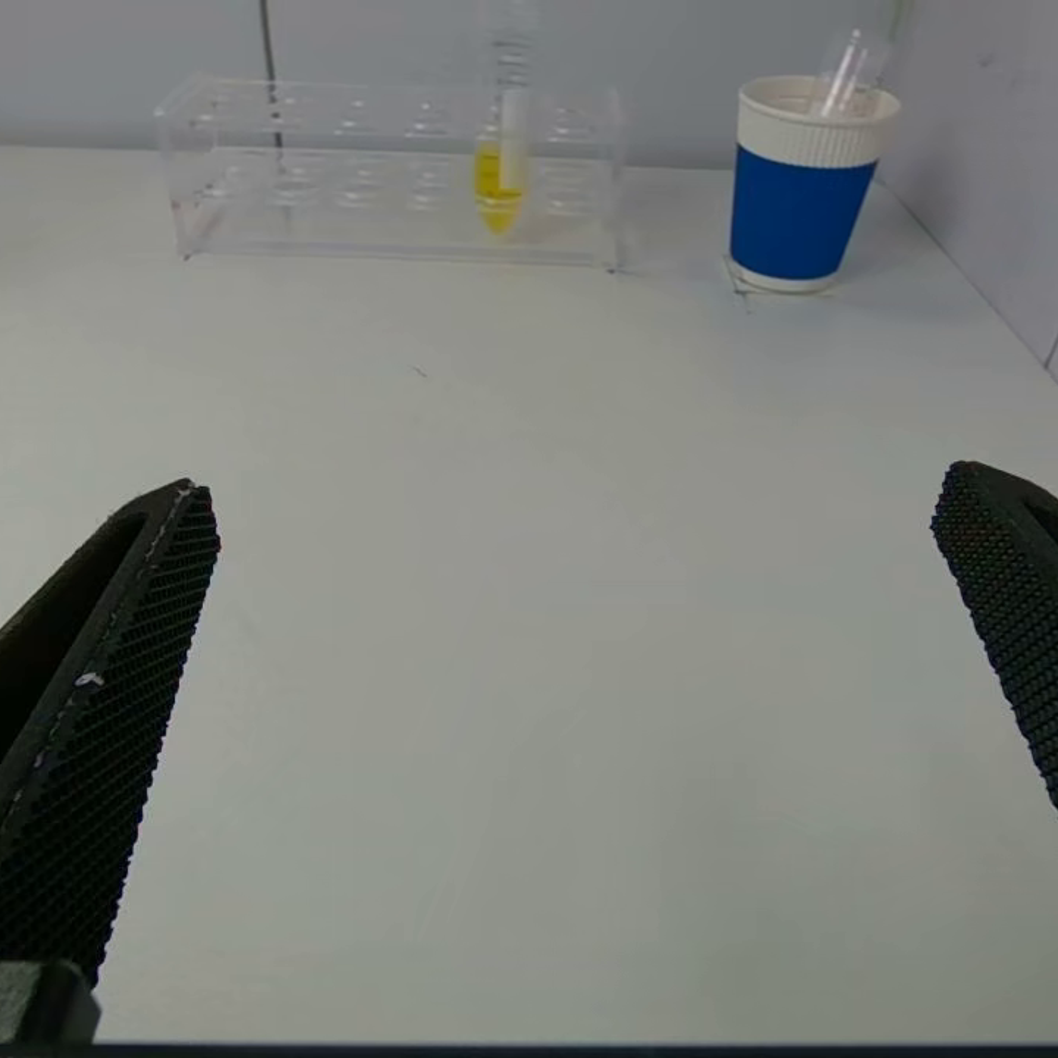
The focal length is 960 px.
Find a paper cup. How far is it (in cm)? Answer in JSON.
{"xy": [805, 152], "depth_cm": 44.9}
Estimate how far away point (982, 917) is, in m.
0.232
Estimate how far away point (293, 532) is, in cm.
33.7
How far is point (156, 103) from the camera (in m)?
0.644
